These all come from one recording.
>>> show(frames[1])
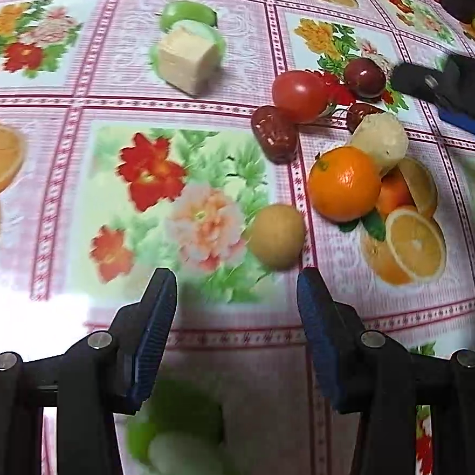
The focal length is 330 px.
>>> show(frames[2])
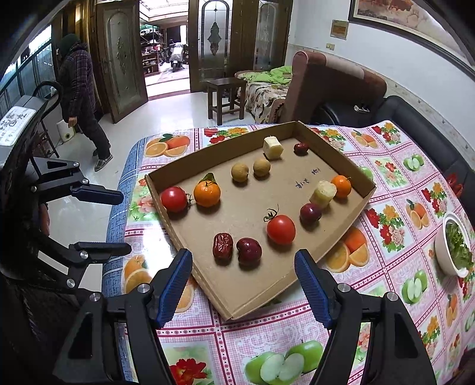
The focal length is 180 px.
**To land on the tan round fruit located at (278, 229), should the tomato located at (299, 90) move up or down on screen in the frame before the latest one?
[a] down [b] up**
a

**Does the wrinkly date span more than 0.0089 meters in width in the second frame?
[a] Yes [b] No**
a

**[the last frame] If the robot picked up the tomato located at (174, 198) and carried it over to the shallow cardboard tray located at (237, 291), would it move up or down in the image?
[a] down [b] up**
a

